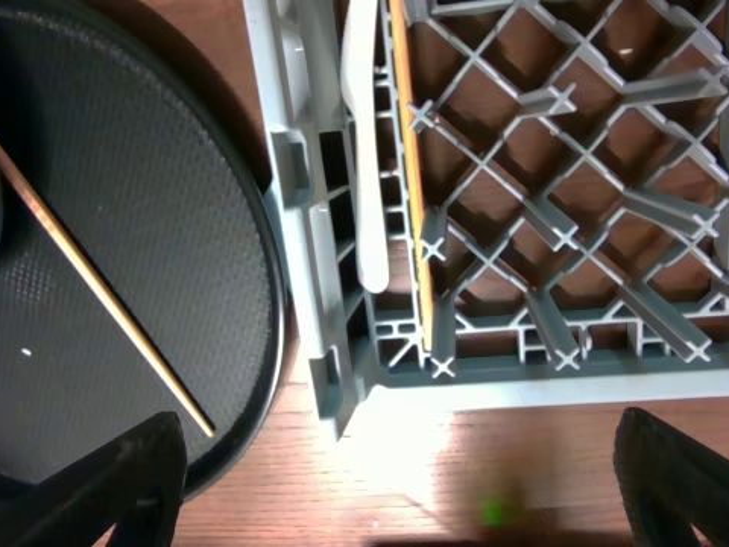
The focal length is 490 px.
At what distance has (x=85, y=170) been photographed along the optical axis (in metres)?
0.314

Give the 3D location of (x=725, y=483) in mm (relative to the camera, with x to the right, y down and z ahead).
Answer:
(48, 28, 62)

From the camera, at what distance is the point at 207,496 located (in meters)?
0.380

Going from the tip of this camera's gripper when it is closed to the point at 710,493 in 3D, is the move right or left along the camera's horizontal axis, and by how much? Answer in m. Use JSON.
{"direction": "right", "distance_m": 0.041}

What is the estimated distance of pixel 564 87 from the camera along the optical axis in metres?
0.253

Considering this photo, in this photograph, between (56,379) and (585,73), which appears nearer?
(585,73)

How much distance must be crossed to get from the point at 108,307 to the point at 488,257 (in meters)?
0.249

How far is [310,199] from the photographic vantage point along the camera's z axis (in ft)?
0.680

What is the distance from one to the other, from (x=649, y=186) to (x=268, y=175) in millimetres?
216

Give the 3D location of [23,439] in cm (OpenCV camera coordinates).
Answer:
(-25.4, 12.4, 38.5)

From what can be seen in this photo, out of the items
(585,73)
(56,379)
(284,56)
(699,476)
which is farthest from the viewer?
(56,379)

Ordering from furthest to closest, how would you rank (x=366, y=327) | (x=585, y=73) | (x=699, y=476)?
(x=366, y=327)
(x=585, y=73)
(x=699, y=476)

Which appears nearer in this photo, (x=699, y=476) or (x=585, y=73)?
(x=699, y=476)

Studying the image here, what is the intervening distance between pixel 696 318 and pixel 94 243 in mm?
375

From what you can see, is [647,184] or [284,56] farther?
[647,184]

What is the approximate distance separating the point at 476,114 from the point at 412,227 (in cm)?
7.2

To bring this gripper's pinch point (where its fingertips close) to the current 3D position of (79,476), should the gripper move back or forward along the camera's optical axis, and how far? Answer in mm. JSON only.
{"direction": "back", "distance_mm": 21}

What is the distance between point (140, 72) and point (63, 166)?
3.18 inches

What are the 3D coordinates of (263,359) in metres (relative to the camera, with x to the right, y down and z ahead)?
(-0.065, 0.056, 0.329)

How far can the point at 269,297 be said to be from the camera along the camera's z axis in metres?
0.315

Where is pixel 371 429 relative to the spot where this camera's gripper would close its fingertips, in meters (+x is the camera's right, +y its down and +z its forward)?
(-0.001, 0.073, 0.245)

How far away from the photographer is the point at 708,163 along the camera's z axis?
24.0cm

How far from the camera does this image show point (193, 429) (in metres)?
0.353

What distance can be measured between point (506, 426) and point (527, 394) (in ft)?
0.180

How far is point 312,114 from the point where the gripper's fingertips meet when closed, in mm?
169

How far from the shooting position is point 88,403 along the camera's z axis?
0.365m

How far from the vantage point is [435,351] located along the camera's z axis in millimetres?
232
